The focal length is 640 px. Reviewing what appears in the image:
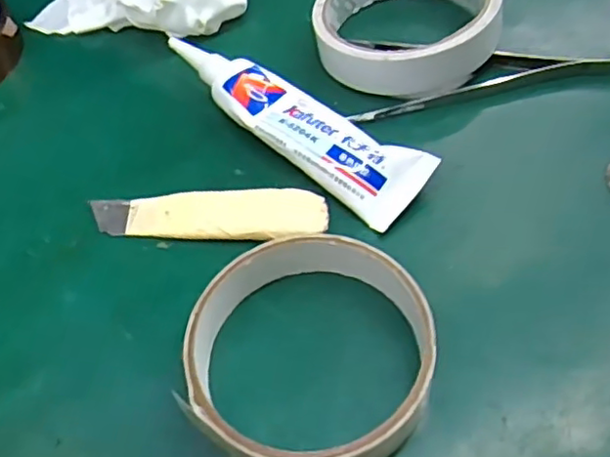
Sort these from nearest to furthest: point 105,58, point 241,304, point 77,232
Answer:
1. point 241,304
2. point 77,232
3. point 105,58

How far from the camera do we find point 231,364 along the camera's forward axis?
0.233 metres

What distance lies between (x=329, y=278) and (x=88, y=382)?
0.097 metres

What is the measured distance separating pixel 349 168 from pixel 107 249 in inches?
4.19

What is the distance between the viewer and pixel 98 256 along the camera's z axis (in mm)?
266

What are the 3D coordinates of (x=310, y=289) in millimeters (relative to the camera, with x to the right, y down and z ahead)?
(2, 24, 248)

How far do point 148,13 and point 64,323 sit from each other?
16.2 cm

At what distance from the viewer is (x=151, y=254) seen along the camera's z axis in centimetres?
26.6

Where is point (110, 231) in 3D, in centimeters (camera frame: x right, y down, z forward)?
(-8.2, 0.1, 27.3)

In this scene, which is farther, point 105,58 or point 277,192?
point 105,58

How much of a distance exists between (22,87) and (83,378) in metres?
0.185

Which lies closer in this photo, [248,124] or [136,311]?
[136,311]

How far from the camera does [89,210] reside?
28.2 cm

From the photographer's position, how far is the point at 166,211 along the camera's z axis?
0.273 m

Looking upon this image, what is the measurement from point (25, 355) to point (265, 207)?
4.25 inches

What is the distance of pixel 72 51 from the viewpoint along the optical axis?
1.173 ft

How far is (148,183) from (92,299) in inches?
2.45

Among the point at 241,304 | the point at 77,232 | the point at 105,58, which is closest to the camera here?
the point at 241,304

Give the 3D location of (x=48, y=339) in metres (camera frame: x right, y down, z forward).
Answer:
(-0.098, 0.042, 0.246)

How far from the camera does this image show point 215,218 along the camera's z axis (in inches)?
10.51

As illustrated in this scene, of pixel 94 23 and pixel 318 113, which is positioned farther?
pixel 94 23

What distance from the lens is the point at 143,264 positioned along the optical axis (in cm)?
26.3

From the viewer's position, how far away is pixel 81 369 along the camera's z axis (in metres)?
0.238
